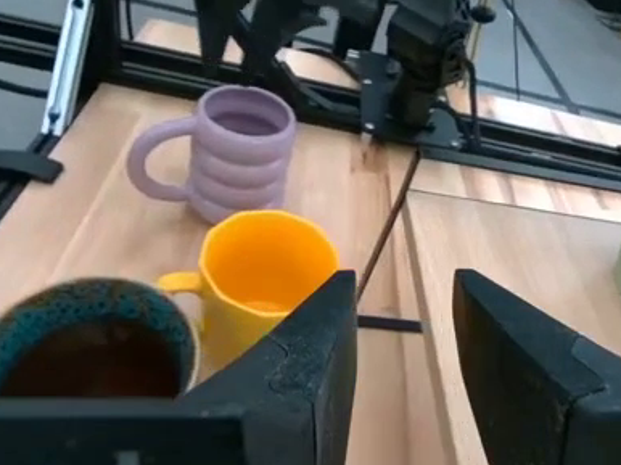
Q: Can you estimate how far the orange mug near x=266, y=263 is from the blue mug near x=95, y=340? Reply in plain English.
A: The Euclidean distance from the blue mug near x=95, y=340 to the orange mug near x=266, y=263 measures 0.120 metres.
